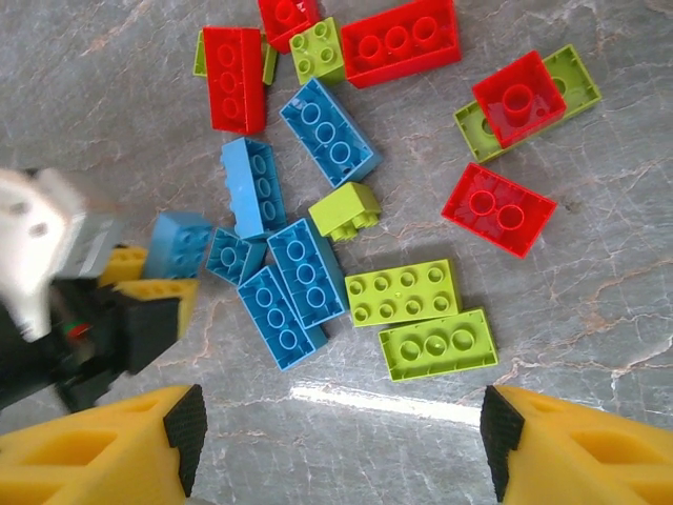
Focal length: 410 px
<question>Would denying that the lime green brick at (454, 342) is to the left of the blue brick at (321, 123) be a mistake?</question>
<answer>no</answer>
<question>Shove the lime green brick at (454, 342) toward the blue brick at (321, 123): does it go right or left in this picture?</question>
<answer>left</answer>
